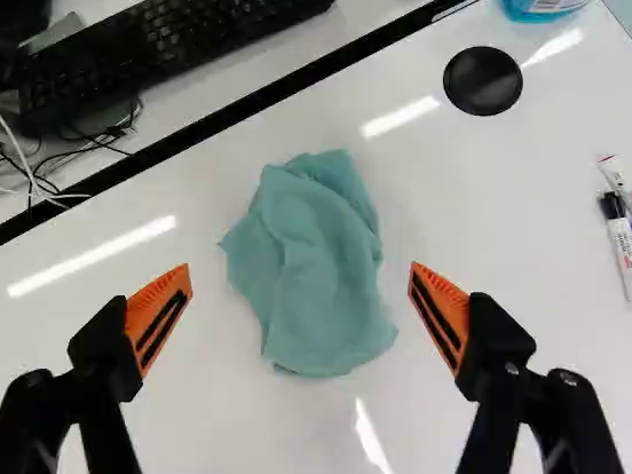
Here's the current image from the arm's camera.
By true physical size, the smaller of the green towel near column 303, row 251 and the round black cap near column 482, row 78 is the round black cap.
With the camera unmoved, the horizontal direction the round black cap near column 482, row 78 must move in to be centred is left.
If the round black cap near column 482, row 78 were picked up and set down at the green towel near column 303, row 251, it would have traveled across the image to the left.
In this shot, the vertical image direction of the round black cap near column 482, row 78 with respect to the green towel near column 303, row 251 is up.
